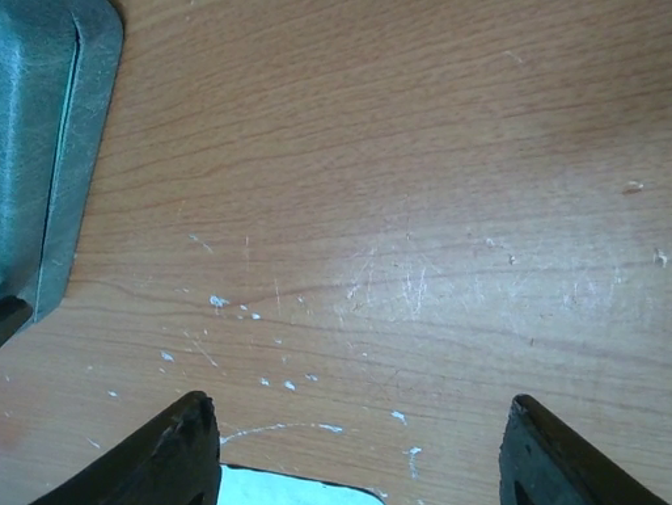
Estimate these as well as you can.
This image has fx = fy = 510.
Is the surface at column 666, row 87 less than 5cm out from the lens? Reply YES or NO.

NO

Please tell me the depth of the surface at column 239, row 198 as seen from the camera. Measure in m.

Roughly 0.163m

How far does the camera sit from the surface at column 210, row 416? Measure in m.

Roughly 0.094m

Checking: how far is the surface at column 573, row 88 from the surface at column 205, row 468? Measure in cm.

Roughly 10.4cm

